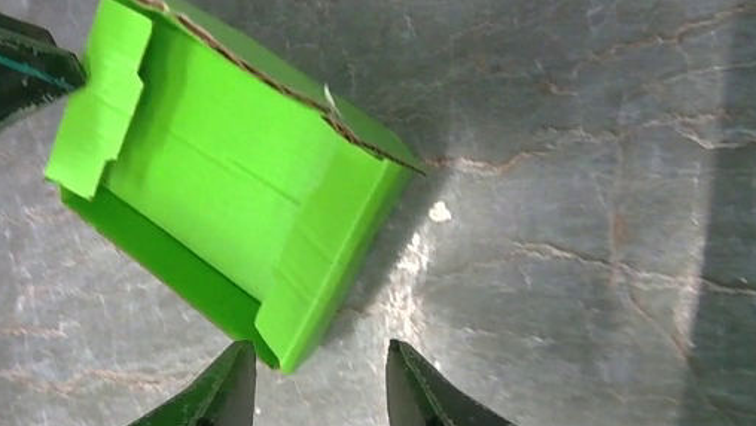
Range to the box at [219, 166]? Somewhere near 22.8 cm.
Which way is the box at [219, 166] from the gripper, left or right? I'm going with left.
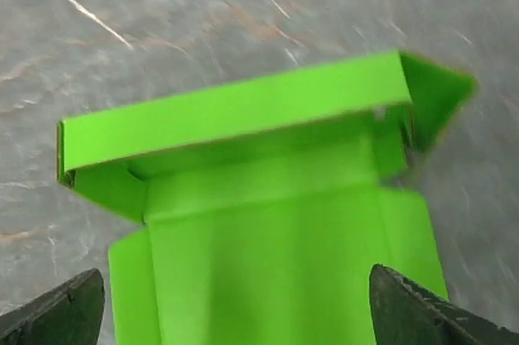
Range to the paper box at [250, 179]? Somewhere near 24.2 cm.
